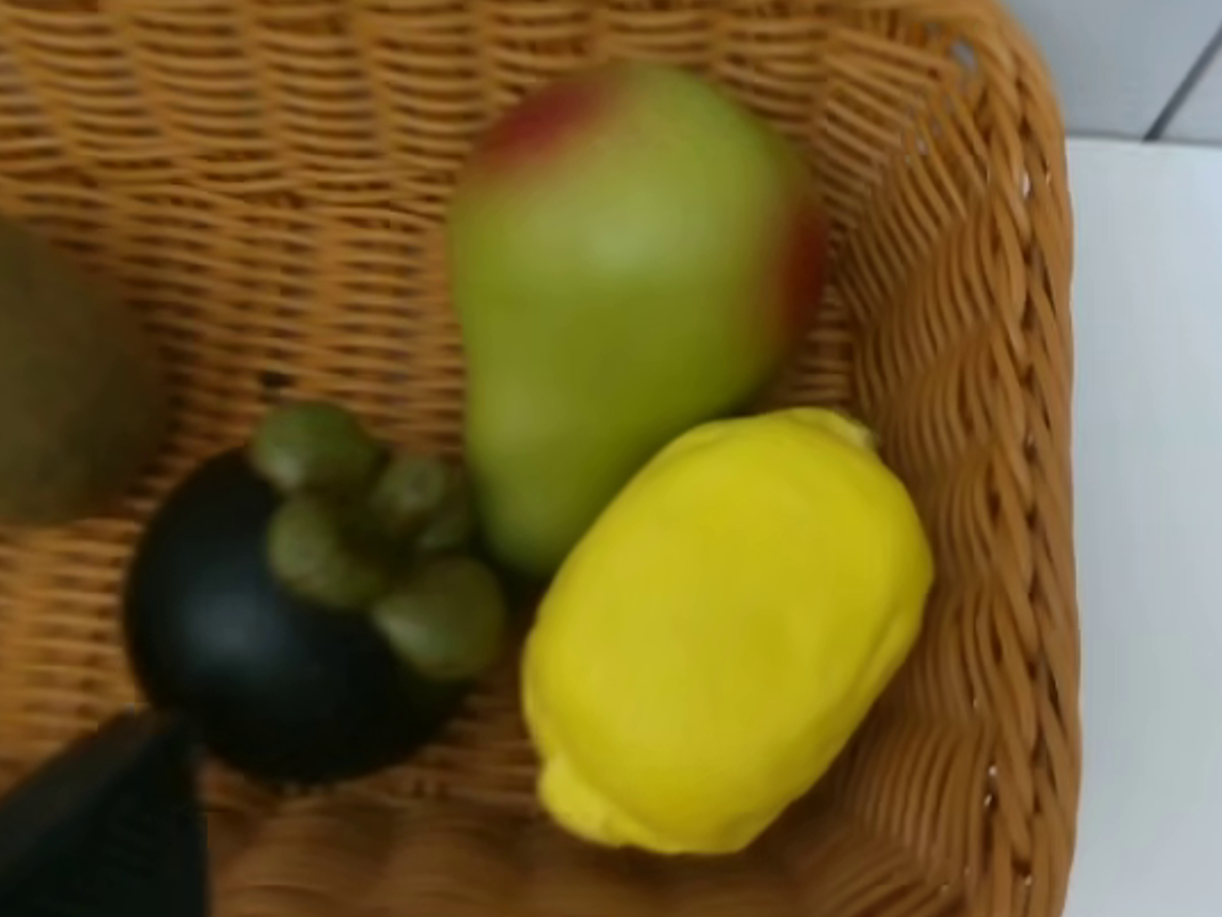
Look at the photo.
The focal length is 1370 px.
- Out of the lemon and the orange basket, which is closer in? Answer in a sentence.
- Of the lemon and the orange basket, nearest the camera position is the lemon.
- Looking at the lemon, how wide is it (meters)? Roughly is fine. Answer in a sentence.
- To grasp the lemon, the gripper must open about 0.06 meters.
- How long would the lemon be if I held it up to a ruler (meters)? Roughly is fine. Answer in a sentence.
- The true length of the lemon, not its pixel size, is 0.09 meters.
